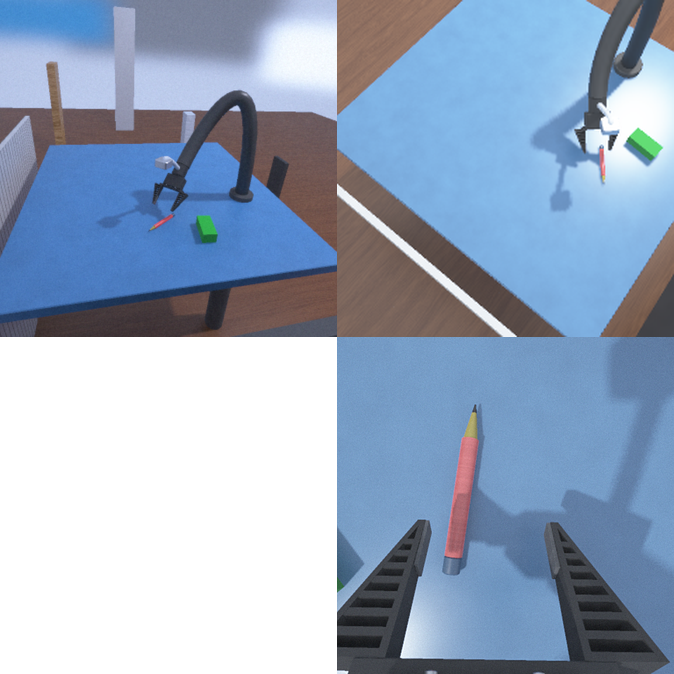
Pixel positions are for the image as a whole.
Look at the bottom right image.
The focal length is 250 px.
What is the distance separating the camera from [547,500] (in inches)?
7.18

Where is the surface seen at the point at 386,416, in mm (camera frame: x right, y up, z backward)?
(-89, 66, -183)

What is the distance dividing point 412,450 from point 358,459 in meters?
0.041

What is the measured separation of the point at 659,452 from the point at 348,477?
22.6 centimetres

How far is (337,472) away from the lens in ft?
0.587

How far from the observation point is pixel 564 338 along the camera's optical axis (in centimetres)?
19.2

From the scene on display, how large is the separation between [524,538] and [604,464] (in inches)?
3.10

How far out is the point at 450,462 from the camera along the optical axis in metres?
0.182

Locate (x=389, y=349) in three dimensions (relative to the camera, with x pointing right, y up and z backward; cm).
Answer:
(-8.8, 11.9, -18.7)

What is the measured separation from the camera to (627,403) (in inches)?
7.46

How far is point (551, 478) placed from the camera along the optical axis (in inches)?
7.23

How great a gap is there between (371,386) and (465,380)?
7.2 centimetres

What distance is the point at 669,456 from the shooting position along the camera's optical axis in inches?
7.39

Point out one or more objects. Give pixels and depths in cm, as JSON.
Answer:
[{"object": "marker", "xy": [461, 498], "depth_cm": 16.8}]

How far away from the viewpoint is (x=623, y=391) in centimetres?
19.0
